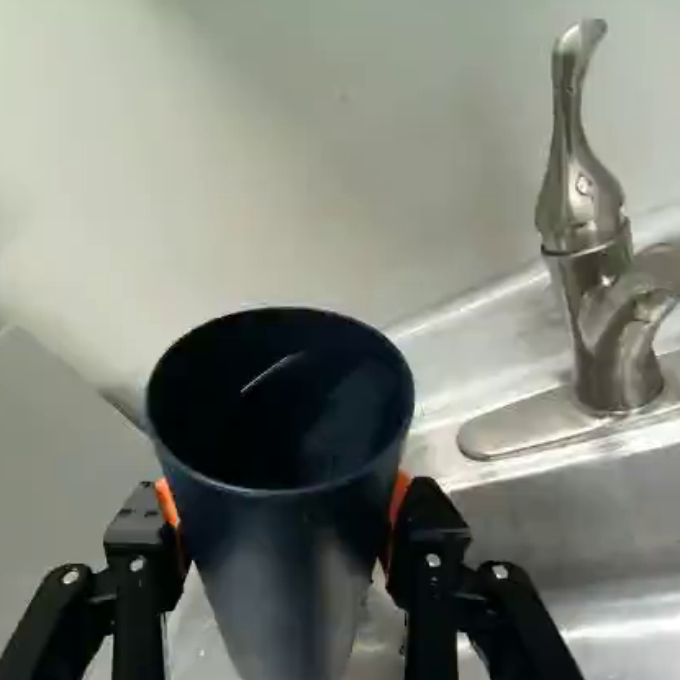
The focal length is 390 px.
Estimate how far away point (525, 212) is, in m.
0.340
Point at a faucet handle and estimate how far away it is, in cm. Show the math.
Location: (582, 195)
Edges: (561, 36), (584, 247)
Size in the image = sqrt((584 - 561)^2 + (247 - 36)^2) = 212 px
Actual size ≈ 11.3 cm
Distance = focal length * actual size / size in the image = 390 * 11.3 / 212 = 20.8 cm
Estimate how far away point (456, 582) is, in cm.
12.0
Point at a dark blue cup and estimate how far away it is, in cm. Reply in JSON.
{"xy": [279, 408], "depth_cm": 17.1}
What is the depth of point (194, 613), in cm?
42.3
